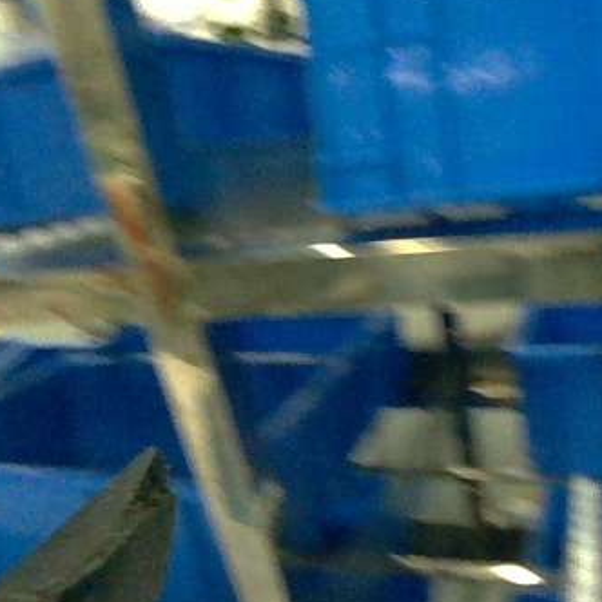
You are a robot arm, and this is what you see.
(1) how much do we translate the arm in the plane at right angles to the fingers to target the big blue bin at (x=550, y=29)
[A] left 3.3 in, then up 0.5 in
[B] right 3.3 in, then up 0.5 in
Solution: B
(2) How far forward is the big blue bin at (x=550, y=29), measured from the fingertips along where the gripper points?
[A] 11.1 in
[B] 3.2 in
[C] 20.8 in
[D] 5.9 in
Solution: A
